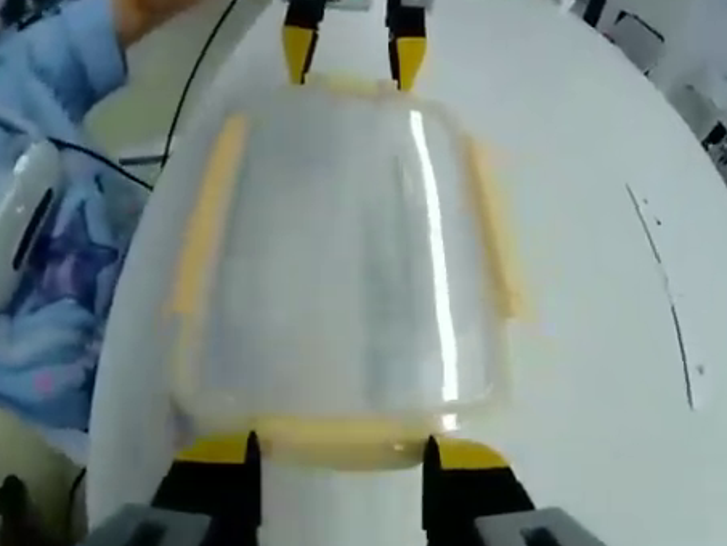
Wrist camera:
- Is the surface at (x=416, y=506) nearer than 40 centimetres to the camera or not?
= yes
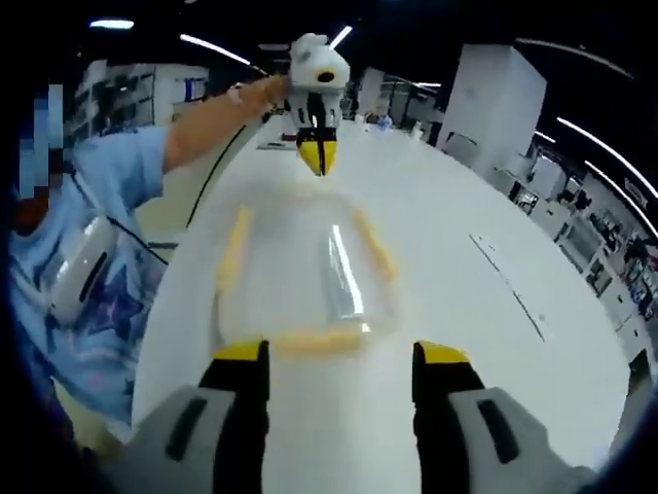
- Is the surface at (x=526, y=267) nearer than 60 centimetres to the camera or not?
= yes
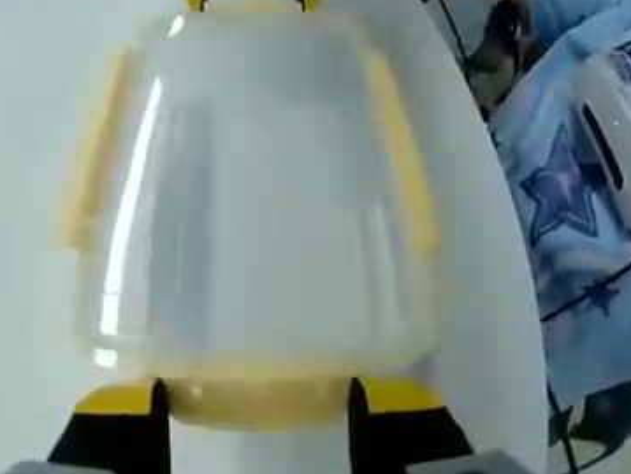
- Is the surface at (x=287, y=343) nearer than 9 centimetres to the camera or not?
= no
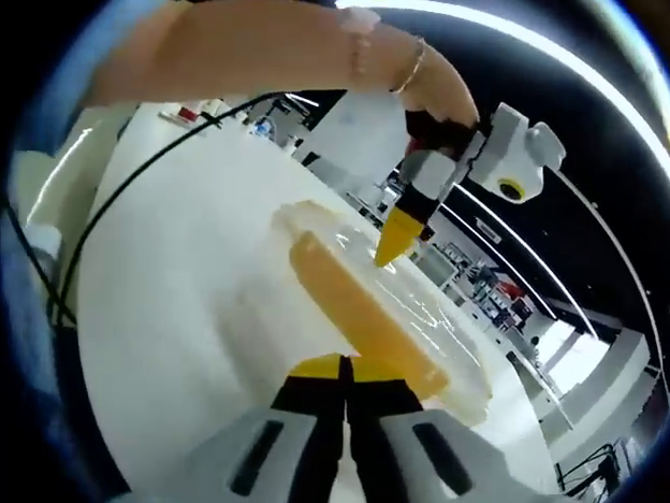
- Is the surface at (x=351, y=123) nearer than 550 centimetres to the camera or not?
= yes
